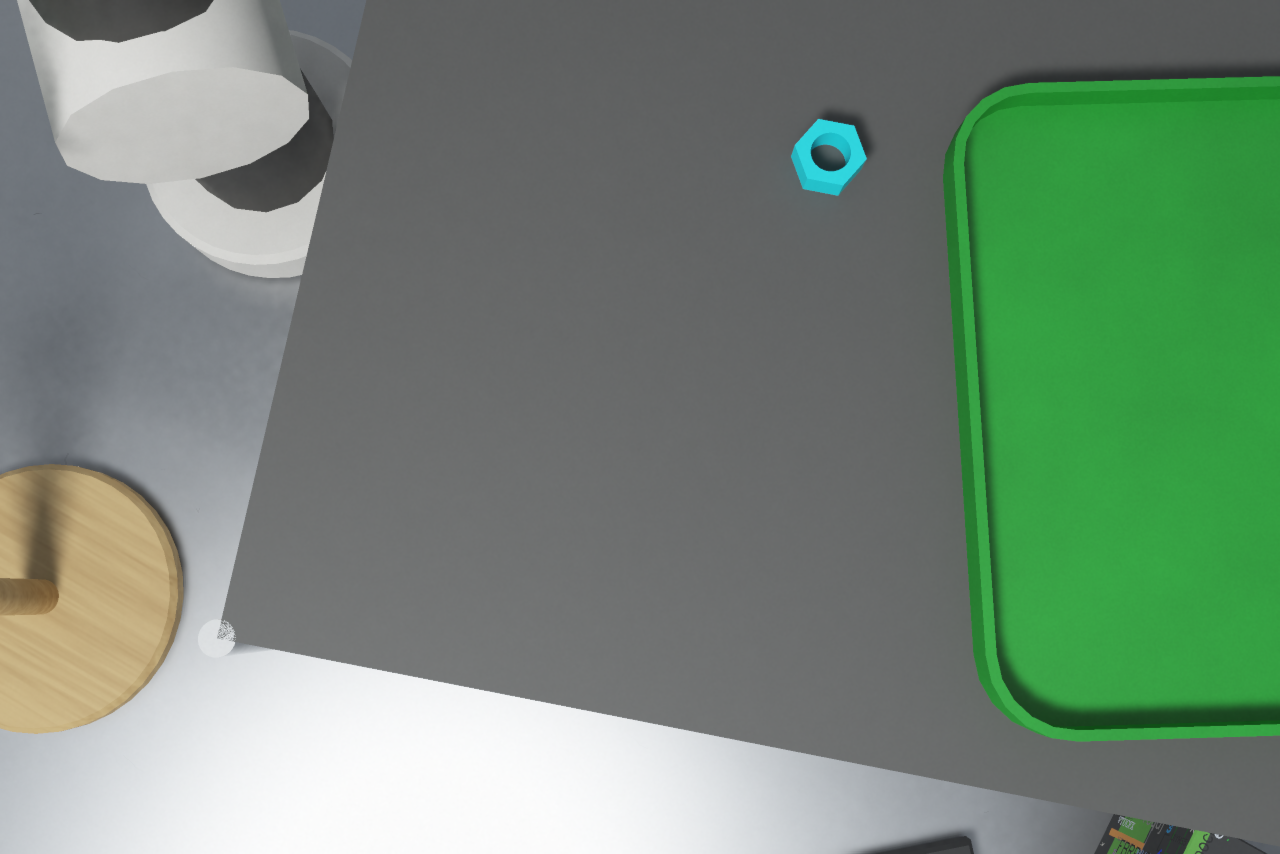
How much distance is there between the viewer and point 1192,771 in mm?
370

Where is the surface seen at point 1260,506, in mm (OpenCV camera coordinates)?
(185, 24, 378)

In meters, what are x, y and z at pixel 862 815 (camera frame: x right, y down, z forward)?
(0.112, 0.196, 0.639)

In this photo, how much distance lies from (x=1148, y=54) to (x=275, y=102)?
12.59 inches

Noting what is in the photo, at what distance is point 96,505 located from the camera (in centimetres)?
64.5

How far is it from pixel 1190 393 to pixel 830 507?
0.11 metres

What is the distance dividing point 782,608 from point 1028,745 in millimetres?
82

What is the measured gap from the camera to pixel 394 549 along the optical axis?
379mm

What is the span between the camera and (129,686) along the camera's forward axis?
2.076ft

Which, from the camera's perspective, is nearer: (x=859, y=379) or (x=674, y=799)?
(x=859, y=379)

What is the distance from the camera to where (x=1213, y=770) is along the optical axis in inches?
14.59

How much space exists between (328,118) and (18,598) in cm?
27.7

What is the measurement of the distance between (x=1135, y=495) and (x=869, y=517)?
0.08 meters

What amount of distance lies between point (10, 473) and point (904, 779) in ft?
1.58

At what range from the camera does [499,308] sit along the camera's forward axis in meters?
0.39

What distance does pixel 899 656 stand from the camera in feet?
1.23

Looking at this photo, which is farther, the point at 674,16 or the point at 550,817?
the point at 550,817

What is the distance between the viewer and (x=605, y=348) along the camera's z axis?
387 mm

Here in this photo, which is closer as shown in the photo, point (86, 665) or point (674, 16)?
point (674, 16)

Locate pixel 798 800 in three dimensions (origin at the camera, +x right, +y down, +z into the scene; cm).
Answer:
(8.0, 18.9, 64.0)

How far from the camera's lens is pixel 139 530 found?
2.111 ft
